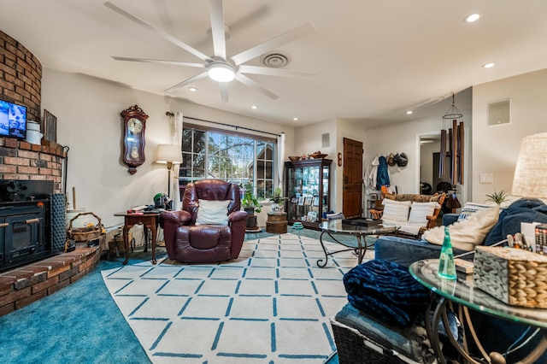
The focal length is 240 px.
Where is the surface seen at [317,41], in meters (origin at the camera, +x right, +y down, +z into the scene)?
(0.44, -1.42, 2.40)

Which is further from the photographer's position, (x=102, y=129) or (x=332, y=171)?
(x=332, y=171)

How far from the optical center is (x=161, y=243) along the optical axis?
3.83 meters

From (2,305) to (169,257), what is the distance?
137 cm

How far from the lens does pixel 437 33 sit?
225cm

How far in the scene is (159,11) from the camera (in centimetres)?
201

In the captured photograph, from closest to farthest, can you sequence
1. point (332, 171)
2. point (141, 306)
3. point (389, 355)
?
point (389, 355)
point (141, 306)
point (332, 171)

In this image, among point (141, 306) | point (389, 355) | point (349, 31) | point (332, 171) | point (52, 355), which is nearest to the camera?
point (389, 355)

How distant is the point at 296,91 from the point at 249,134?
6.21ft

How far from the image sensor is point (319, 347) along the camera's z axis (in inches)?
56.4

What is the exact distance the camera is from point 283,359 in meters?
1.33

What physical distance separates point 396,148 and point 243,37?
4.71 metres

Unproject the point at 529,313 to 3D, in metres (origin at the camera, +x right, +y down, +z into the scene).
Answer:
(0.78, 0.40, 0.73)

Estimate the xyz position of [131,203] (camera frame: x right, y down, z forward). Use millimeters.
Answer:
(-2203, 337, 3676)

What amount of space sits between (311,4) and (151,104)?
306 cm

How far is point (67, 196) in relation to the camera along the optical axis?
121 inches

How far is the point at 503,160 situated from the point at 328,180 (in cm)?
287

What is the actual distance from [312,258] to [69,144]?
353 cm

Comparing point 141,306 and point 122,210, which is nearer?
point 141,306

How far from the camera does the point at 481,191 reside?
131 inches

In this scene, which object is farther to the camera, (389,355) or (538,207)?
(538,207)

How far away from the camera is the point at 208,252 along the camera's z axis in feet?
9.39

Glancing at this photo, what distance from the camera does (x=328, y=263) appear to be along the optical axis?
2.92m
